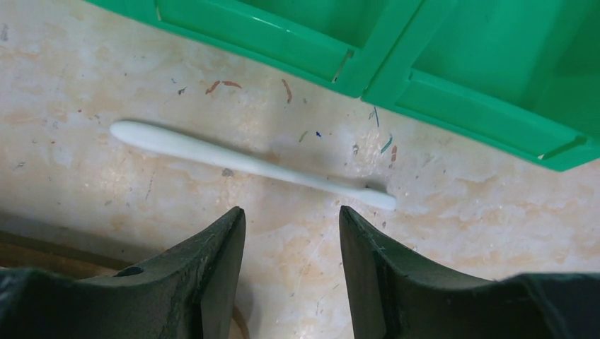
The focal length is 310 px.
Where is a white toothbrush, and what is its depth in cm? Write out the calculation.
Pixel: (144, 135)
Opposite edges: (110, 126), (395, 205)
Size in the image = sqrt((395 - 110)^2 + (205 - 126)^2) = 296 px
True size: about 19.1 cm
Distance = focal length * true size / size in the image = 310 * 19.1 / 296 = 20.0 cm
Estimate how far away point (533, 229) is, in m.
0.209
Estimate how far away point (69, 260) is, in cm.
18.7
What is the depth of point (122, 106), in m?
0.191
